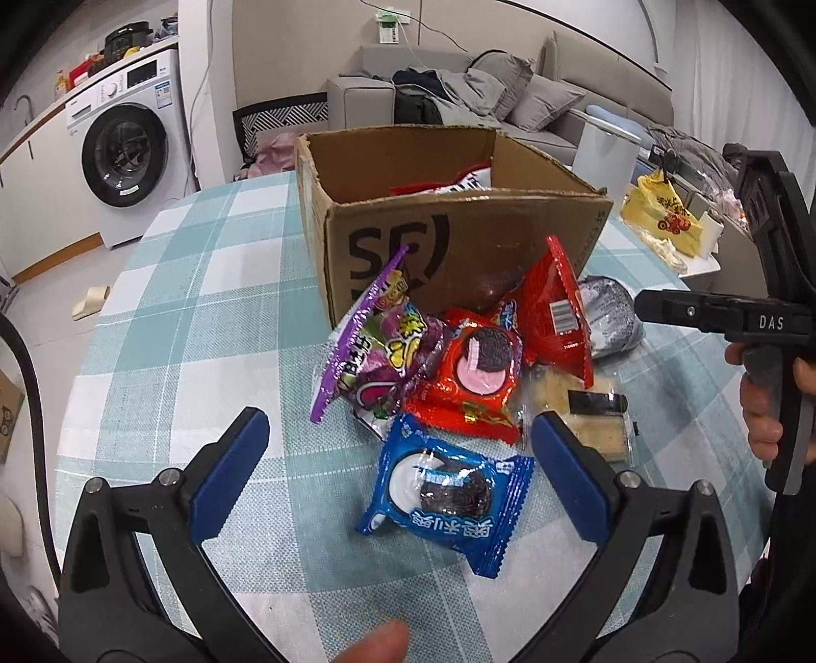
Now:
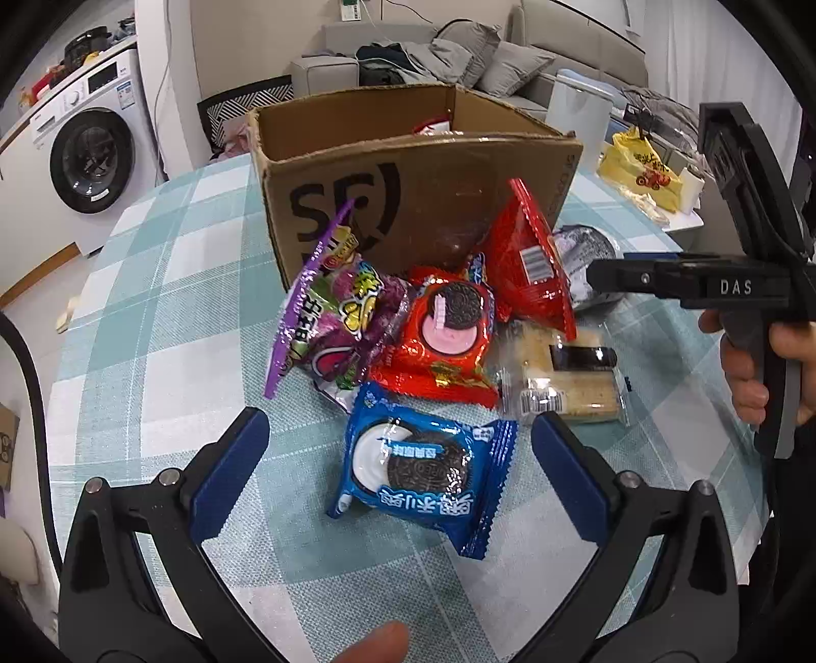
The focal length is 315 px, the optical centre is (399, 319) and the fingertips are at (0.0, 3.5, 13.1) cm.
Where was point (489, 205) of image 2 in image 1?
[524, 256]
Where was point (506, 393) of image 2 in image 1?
[526, 432]
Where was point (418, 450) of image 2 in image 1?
[448, 478]
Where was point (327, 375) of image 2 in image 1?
[368, 405]
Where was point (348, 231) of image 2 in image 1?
[399, 274]
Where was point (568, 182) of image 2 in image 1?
[597, 236]
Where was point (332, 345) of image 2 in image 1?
[378, 379]
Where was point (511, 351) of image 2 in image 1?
[533, 393]
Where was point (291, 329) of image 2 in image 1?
[342, 362]
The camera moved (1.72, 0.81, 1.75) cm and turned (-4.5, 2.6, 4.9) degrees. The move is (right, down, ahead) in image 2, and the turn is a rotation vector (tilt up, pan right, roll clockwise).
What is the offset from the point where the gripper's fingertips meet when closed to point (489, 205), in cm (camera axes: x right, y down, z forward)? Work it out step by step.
In image 1: (524, 256)
Lens distortion: too large to triangulate
Depth by eye ≈ 21.3 cm
Right of the camera ≈ 6.6 cm
Down from the camera ≈ -8.4 cm
Offset = (right, down, depth) − fingertips = (6.6, -8.4, 21.3) − (0.0, 3.5, 13.1) = (6.6, -11.9, 8.2) cm
Between the fingers? no
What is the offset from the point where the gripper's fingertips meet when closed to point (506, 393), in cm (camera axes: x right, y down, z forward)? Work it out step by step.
In image 1: (526, 432)
Lens distortion: too large to triangulate
Depth by eye ≈ 19.0 cm
Right of the camera ≈ 6.8 cm
Down from the camera ≈ 4.8 cm
Offset = (right, down, depth) − fingertips = (6.8, 4.8, 19.0) − (0.0, 3.5, 13.1) = (6.8, 1.3, 5.9) cm
Between the fingers? no
